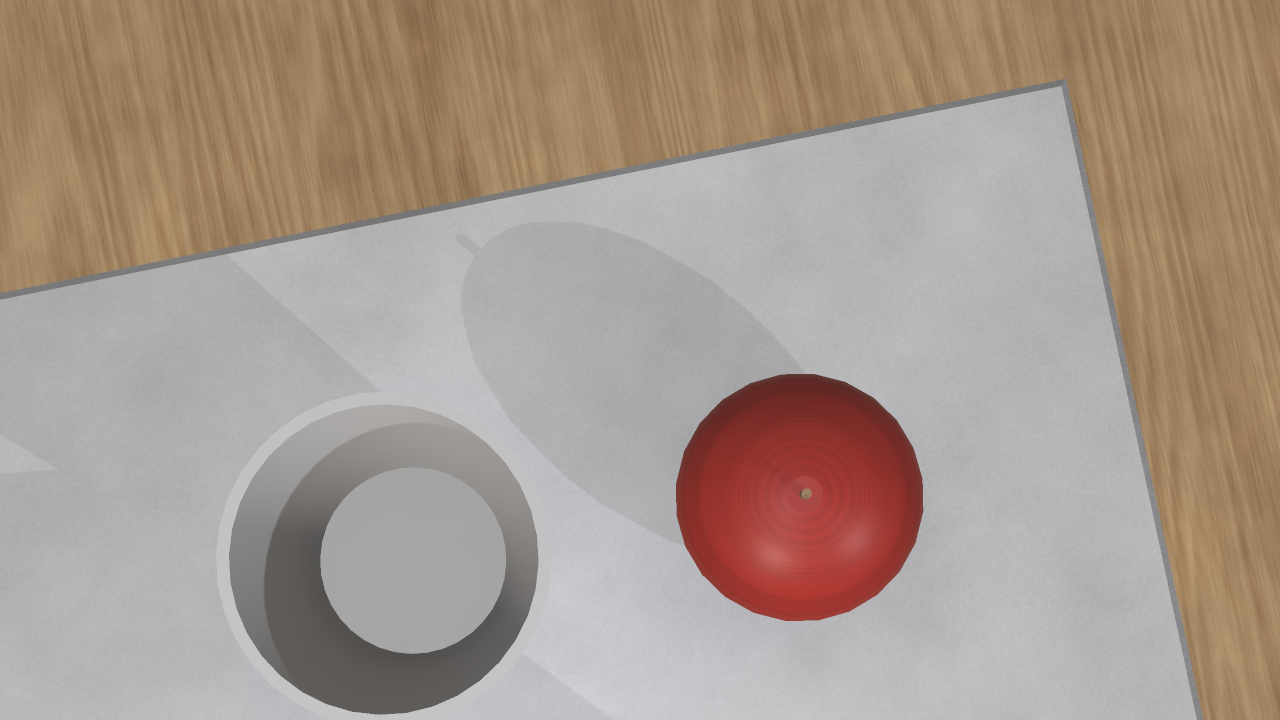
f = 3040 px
Comparing pixel (x=540, y=93) and pixel (x=252, y=307), the smaller distance from the camera belongs to pixel (x=252, y=307).
The real-world distance between pixel (x=399, y=644) and pixel (x=441, y=307) is approximately 8.9 centimetres.
Seen from the camera, pixel (x=441, y=307) lies at a depth of 80.0 centimetres.
